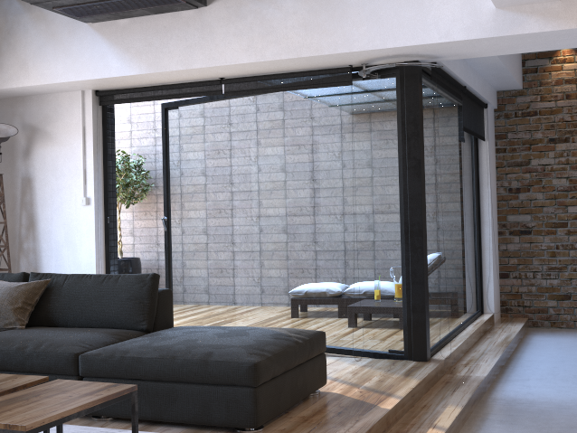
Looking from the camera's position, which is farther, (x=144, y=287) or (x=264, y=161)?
(x=264, y=161)

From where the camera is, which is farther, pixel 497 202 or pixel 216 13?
pixel 497 202

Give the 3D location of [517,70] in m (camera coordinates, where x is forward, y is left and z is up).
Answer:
(7.77, -2.23, 1.41)

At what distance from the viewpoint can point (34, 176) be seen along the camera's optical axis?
6531mm

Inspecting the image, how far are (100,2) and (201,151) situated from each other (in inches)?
72.1

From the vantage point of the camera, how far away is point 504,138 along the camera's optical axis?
8.24m

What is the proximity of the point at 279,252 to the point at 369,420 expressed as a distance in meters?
2.46

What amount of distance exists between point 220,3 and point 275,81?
71cm

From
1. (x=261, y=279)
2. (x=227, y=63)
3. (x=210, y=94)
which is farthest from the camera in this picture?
(x=261, y=279)

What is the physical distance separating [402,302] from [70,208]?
273 centimetres

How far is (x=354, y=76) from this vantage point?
578 cm

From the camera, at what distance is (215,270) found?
6.71 meters

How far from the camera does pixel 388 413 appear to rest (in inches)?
163

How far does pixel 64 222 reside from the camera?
643 cm

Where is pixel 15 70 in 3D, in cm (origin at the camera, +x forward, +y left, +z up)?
(609, 208, 111)

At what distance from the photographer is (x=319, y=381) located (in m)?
4.54

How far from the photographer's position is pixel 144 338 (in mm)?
4419

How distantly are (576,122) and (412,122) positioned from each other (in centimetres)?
324

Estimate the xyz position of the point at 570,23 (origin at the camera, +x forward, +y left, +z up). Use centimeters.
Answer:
(460, -162, 112)

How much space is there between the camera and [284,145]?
6222 mm

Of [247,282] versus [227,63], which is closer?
[227,63]

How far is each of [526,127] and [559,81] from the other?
55 cm

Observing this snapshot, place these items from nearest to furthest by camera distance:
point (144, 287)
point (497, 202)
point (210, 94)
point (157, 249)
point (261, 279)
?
point (144, 287), point (210, 94), point (261, 279), point (497, 202), point (157, 249)
